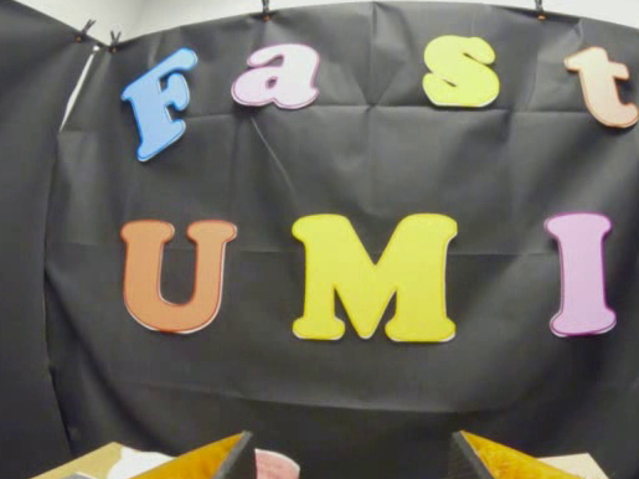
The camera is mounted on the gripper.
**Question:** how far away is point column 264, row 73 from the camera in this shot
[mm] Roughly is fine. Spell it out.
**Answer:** one thousand eleven millimetres

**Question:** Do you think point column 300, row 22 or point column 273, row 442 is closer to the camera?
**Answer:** point column 273, row 442

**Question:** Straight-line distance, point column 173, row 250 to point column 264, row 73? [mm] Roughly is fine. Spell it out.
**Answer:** five hundred ninety-one millimetres

